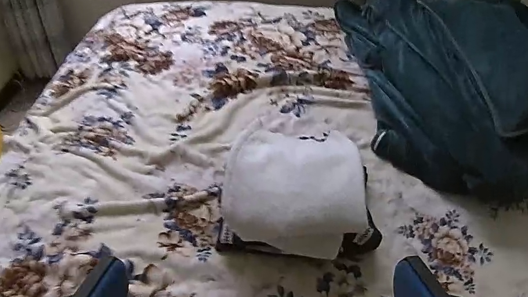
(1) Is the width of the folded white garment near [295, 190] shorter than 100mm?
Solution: No
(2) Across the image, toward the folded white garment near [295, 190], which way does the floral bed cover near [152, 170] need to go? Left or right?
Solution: Right
